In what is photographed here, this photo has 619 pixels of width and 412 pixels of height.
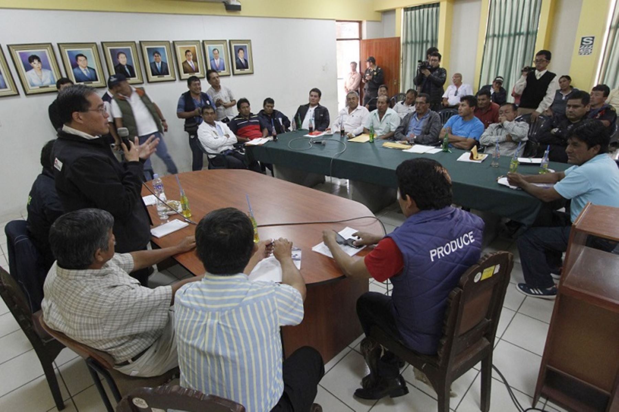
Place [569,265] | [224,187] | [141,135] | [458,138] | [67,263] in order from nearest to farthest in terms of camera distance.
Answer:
[67,263]
[569,265]
[224,187]
[458,138]
[141,135]

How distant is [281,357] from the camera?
113cm

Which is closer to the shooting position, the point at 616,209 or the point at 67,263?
the point at 67,263

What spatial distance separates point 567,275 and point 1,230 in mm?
5307

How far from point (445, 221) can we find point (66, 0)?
516 centimetres

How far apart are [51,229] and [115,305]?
344mm

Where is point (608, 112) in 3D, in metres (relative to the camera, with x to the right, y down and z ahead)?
(3.41, -1.07, 3.91)

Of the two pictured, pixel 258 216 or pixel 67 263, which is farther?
pixel 258 216

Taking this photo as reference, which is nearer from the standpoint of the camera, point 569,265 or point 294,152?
point 569,265

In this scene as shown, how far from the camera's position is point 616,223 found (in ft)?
4.51

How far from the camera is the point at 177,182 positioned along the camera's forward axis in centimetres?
292

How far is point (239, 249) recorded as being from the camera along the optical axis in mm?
1035

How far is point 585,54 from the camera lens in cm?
525

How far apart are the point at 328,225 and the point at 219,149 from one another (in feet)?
9.45

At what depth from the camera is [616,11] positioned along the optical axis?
5109 mm

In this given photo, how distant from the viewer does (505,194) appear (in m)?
2.41

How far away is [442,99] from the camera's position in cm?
648

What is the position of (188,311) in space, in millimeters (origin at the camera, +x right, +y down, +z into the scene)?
(-345, 303, 979)

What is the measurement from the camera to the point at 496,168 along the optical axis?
286 centimetres

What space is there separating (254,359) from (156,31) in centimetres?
528

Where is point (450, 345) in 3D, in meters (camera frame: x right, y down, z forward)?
(0.53, 0.52, 1.28)

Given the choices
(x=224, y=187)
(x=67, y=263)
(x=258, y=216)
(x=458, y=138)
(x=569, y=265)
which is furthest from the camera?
(x=458, y=138)

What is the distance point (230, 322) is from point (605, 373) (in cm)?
163
